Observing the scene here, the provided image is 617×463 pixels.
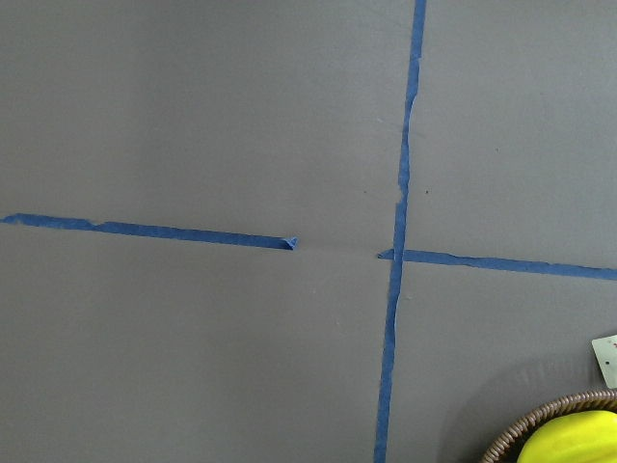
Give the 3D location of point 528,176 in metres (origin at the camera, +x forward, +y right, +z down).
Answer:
(0.394, 0.194, -0.048)

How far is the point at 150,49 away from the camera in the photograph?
397 millimetres

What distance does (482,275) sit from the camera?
1.275 feet

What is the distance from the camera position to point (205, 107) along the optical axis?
395 millimetres

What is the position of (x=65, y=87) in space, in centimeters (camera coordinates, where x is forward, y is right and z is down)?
(39.5, -21.7, -12.7)

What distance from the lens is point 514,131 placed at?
39.7 centimetres

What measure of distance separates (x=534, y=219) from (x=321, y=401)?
24.4 cm

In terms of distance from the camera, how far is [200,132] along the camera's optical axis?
39.3 cm

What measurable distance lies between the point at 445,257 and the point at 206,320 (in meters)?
0.21

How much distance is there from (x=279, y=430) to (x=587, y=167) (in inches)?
13.98

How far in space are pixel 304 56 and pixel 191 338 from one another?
267 millimetres

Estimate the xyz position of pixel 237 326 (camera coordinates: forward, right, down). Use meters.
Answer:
(0.384, -0.062, 0.083)

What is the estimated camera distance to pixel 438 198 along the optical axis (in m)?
0.39

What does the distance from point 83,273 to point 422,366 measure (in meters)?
0.30

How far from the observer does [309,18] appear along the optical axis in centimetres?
40.1

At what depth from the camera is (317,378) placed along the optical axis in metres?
0.38

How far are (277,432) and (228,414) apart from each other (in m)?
0.04

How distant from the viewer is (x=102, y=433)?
1.237 feet
